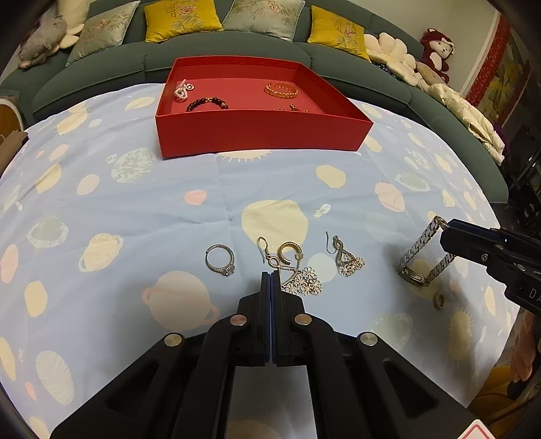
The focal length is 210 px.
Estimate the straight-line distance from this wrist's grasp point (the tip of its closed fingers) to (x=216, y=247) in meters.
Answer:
0.047

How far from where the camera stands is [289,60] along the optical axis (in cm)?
67.9

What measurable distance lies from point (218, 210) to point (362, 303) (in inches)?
5.35

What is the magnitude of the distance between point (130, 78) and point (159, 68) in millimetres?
132

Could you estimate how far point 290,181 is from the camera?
7.72 inches

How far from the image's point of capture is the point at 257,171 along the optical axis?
0.638ft

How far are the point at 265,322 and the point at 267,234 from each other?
3.43 inches

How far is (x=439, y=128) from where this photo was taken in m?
0.742

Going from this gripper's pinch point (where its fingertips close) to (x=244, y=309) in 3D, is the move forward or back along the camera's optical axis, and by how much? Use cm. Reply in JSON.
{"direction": "back", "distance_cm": 4.0}

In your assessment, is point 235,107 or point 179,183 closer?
point 179,183

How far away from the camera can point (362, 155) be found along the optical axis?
252 mm

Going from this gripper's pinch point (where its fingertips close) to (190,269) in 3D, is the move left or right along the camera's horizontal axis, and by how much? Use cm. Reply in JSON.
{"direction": "left", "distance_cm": 5.5}

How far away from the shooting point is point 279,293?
98 millimetres

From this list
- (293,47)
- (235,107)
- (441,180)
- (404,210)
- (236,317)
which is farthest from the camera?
(293,47)

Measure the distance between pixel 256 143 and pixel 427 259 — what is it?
0.223m

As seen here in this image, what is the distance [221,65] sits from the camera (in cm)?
28.9

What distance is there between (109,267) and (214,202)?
10.1 cm

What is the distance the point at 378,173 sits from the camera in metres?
0.239

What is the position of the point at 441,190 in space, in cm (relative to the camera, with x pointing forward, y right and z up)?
(27.0, 29.2, 6.4)

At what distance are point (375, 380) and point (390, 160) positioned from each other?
30.4 centimetres

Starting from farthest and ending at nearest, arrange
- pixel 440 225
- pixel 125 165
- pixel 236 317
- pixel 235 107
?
pixel 235 107 → pixel 125 165 → pixel 440 225 → pixel 236 317

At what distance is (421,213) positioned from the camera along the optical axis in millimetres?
219

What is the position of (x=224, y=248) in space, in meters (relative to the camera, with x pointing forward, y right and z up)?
(0.148, -0.034, -0.015)

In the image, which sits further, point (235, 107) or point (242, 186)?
point (235, 107)

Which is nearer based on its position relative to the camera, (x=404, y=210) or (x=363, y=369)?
(x=363, y=369)

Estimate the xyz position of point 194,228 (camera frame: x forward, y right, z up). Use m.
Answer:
(0.151, -0.058, -0.001)

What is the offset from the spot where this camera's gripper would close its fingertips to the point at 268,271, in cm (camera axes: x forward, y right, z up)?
(1.5, -0.2, 0.4)
